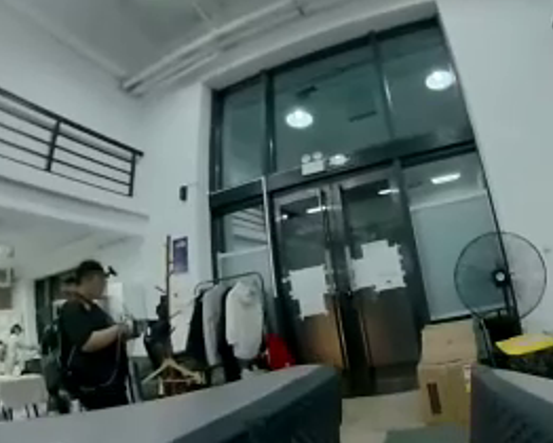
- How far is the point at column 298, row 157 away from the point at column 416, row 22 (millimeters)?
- It's about 2593 millimeters.
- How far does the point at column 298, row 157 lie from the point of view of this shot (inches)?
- That's 172.9 inches.
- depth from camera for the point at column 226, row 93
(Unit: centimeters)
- The point at column 226, row 93 sits about 543.0 centimeters away.
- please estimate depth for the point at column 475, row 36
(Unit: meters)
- The point at column 475, row 36 sits about 3.007 meters away.
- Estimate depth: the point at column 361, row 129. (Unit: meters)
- Roughly 3.959 meters.
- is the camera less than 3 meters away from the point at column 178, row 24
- nope
